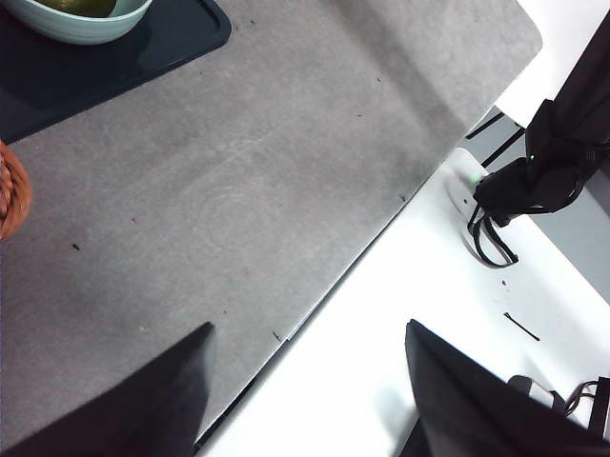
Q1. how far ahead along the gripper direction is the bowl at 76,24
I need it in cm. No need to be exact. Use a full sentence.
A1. The along-axis distance from the fingertips to the bowl at 76,24 works out to 25 centimeters.

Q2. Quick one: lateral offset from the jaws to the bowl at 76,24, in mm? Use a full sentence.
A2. The off-center distance of the bowl at 76,24 from the gripper centerline is 174 millimeters to the left.

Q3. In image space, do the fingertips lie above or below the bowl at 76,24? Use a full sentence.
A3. The fingertips appear below the bowl at 76,24 in the image.

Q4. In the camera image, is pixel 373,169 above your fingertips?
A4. Yes.

